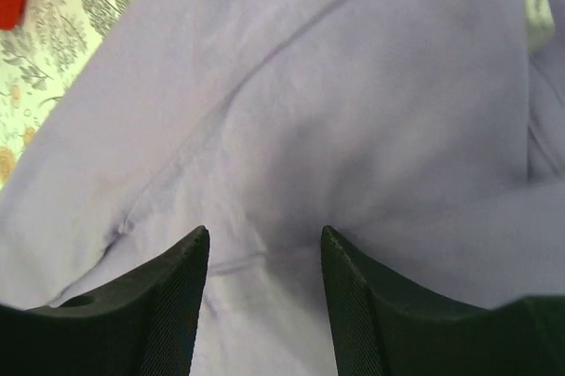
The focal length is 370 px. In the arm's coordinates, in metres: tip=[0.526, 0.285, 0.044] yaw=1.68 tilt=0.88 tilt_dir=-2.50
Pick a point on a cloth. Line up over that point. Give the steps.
Cloth: pixel (290, 98)
Where the gripper would land: (285, 223)
Gap right in the image ≈ 0.002 m
Gap up in the image ≈ 0.054 m
Image right, in the arm's axes = (cos(yaw), sin(yaw)) = (cos(1.68), sin(1.68)) = (-0.109, 0.994)
Image up, in the arm's axes = (-sin(yaw), cos(yaw)) = (-0.994, -0.109)
Move = gap right · image right + gap up · image up = 0.002 · (-0.109, 0.994) + 0.054 · (-0.994, -0.109) = (-0.054, -0.004) m
Target = tip + move = (0.526, 0.285) + (-0.054, -0.004) = (0.472, 0.281) m
Length of the move = √((-0.054)² + (-0.004)²) = 0.054 m
Lined up to begin with (within 0.02 m)? 0.054 ≥ 0.02, so no
